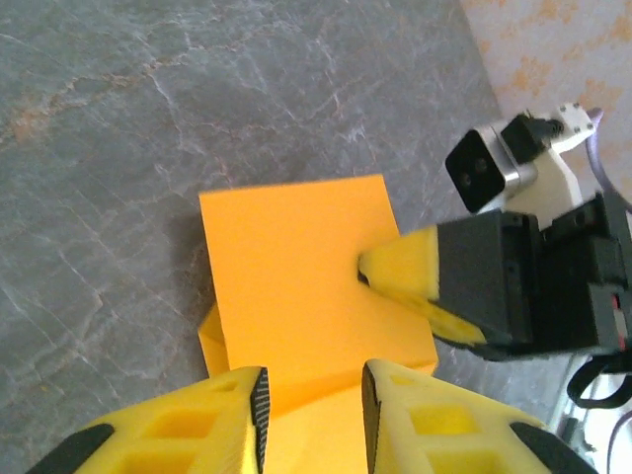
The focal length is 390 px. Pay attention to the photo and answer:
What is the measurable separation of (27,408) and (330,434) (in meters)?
0.116

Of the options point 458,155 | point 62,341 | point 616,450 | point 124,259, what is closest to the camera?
point 62,341

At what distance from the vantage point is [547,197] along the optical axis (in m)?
0.200

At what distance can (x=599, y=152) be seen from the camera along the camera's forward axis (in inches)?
20.86

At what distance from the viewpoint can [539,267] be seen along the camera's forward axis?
6.89 inches

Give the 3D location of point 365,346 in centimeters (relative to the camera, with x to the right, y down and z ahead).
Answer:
(2.4, 4.8, 17.3)

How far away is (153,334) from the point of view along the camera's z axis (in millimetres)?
163

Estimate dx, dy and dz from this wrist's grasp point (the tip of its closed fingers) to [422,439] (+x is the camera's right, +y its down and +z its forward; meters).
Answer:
(0.016, -0.004, -0.035)

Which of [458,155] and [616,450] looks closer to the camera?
[458,155]

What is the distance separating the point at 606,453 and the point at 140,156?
60.6cm

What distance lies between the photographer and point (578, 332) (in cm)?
14.6

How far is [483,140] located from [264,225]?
13.3cm

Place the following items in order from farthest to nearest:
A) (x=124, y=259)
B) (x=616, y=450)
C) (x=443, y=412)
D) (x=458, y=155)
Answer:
(x=616, y=450) > (x=458, y=155) > (x=124, y=259) > (x=443, y=412)

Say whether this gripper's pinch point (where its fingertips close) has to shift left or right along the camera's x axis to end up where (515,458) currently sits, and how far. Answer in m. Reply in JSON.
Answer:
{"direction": "right", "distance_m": 0.028}

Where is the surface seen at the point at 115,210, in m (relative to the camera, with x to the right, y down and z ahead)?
(-0.084, -0.012, 0.164)

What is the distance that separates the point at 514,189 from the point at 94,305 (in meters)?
0.211

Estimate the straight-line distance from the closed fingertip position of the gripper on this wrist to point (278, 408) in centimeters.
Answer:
7.7

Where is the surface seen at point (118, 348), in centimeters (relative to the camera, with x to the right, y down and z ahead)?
(-7.6, 4.4, 15.3)

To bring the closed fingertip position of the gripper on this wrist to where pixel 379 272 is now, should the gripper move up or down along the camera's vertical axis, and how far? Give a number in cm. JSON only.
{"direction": "up", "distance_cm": 1.9}

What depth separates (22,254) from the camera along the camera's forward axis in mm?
139

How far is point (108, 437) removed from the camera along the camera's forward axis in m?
0.061

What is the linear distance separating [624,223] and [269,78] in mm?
202

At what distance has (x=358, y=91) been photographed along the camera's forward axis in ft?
1.022

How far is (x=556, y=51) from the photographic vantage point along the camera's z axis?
20.84 inches

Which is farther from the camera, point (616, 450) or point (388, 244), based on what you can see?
point (616, 450)

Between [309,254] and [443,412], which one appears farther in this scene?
[309,254]

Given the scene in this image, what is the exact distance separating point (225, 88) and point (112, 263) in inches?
4.65
